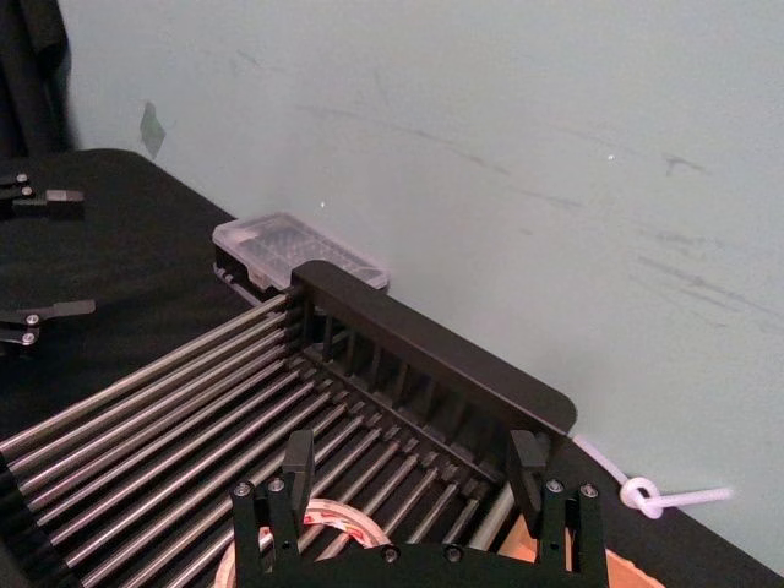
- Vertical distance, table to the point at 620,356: 0.09 meters
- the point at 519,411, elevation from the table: 0.08 meters
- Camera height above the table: 0.28 meters
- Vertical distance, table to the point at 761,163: 0.23 meters
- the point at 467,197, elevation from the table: 0.15 meters
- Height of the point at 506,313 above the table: 0.07 meters
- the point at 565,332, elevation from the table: 0.08 meters
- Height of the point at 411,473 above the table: 0.00 meters
